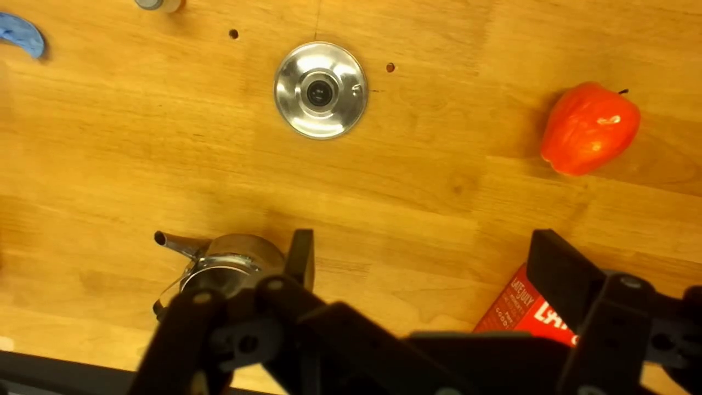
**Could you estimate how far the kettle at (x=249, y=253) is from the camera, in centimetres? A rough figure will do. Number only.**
42

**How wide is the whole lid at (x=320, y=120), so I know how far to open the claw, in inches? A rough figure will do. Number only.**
4

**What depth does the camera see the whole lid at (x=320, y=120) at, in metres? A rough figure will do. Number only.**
0.41

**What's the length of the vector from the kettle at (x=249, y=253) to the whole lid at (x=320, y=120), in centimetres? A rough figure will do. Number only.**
16

